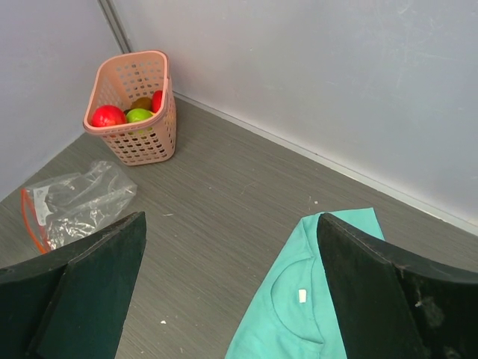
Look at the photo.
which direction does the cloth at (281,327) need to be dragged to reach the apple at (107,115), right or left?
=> left
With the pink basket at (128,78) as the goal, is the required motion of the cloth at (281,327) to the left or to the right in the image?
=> left
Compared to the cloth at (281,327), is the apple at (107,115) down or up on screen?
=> up
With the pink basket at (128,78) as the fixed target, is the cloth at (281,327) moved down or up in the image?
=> up
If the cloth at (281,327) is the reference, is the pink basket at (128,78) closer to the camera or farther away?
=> farther
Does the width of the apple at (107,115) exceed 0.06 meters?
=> Yes
